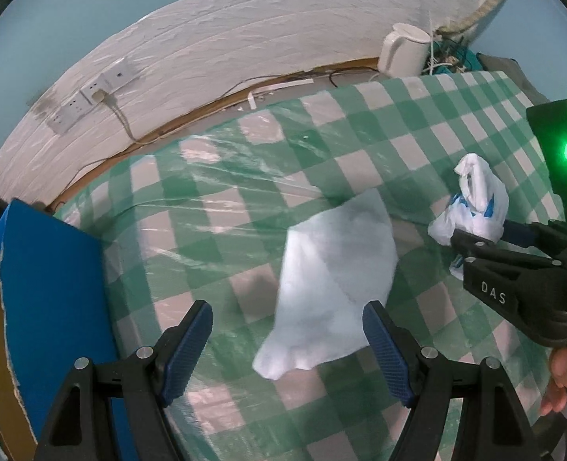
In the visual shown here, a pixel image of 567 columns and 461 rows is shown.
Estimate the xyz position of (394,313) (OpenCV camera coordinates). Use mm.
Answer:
(82, 61, 158)

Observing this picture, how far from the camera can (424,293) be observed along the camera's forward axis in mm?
161

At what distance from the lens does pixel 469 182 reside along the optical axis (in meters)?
0.144

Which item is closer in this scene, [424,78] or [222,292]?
[222,292]

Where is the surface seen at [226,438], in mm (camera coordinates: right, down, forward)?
(-40, 145, 119)

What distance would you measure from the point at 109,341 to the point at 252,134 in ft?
0.724

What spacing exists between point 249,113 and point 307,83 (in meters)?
0.668

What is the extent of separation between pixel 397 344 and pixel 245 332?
0.107 meters

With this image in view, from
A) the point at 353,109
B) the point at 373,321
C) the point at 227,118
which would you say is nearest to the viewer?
the point at 373,321

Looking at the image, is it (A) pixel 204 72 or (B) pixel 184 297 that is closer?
(B) pixel 184 297

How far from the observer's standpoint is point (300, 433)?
125mm

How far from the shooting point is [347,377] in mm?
143

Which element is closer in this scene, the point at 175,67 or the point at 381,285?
the point at 381,285

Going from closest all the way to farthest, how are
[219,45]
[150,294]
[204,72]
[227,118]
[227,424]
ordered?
[227,424], [150,294], [219,45], [204,72], [227,118]

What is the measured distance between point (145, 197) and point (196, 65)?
23.41 inches

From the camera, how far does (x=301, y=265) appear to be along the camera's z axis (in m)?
0.166

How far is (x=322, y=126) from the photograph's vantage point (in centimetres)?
19.8

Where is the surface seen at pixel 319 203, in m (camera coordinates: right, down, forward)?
(0.028, -0.021, 0.184)

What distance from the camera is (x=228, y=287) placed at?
16.3cm

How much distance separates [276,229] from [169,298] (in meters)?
0.094

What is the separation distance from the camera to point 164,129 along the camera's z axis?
27.68 inches

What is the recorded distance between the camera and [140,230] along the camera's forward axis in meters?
0.174

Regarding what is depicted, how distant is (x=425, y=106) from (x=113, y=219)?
33.4 cm
